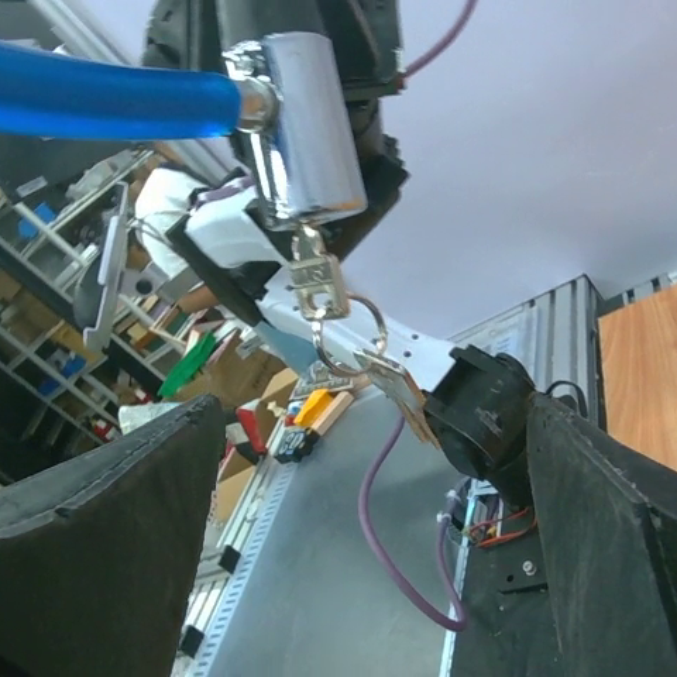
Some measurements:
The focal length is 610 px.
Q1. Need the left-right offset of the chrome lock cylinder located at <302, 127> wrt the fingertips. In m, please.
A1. Left: 0.014 m

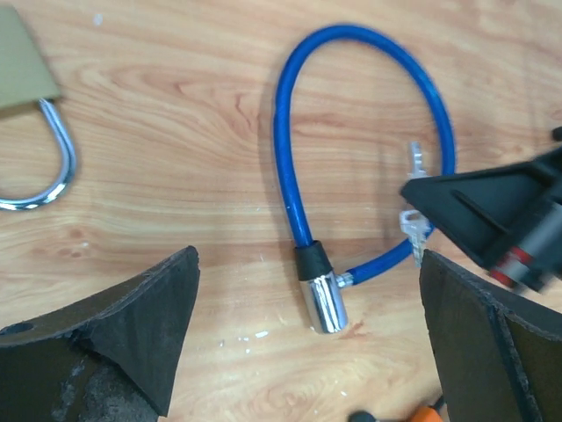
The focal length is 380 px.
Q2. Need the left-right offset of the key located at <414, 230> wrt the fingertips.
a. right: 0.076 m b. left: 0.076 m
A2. a.

